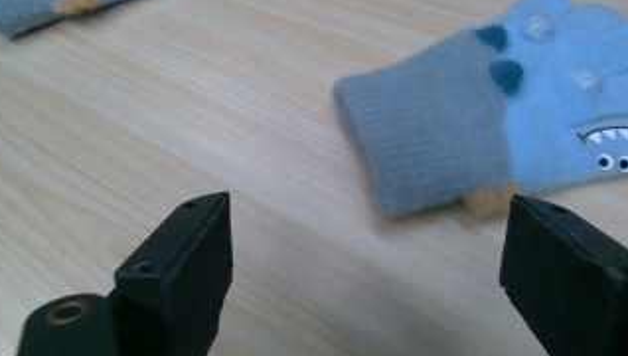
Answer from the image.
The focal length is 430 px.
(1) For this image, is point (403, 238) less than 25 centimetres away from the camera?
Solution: yes
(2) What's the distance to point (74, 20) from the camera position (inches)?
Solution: 7.9 inches
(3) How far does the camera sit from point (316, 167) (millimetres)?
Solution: 154 millimetres
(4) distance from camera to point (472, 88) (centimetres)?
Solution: 14.7 centimetres
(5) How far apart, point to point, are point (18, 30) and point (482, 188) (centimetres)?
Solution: 20.3 centimetres
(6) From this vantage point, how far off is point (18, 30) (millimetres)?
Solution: 191 millimetres
